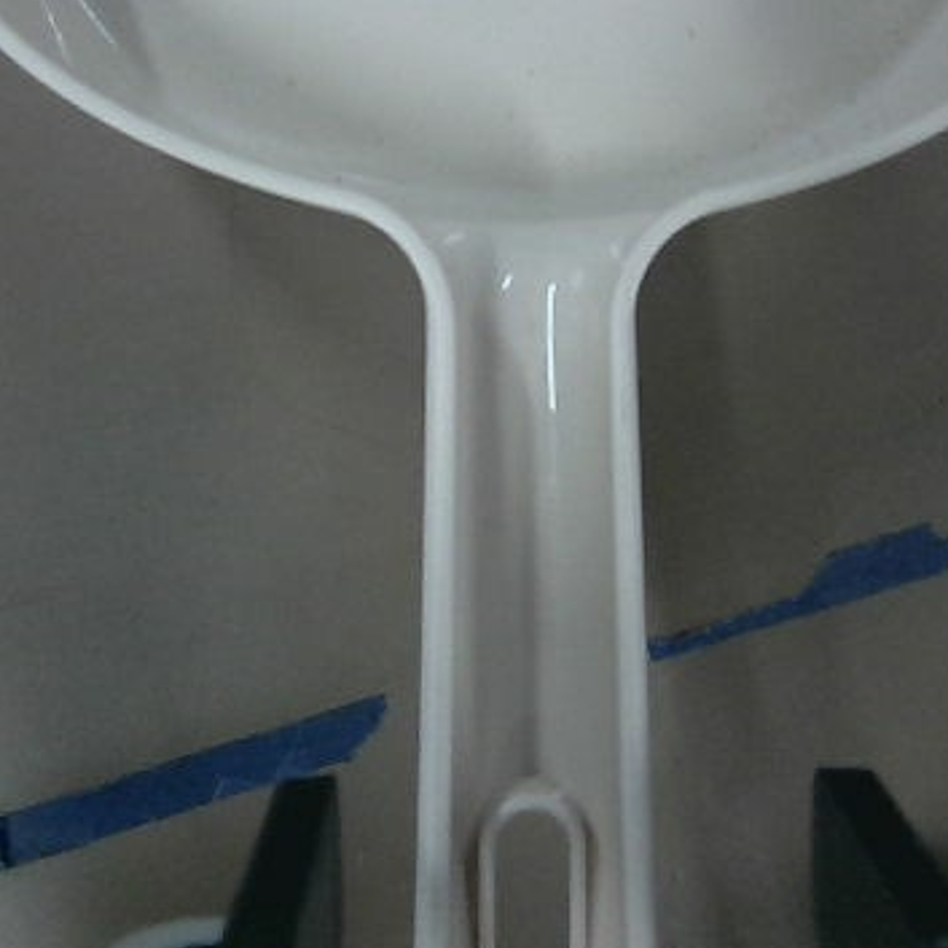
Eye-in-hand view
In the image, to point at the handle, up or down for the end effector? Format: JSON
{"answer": "up"}

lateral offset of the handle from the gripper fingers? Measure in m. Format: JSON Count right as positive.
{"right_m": -0.005}

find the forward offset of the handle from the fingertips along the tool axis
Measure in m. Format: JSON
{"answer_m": 0.018}

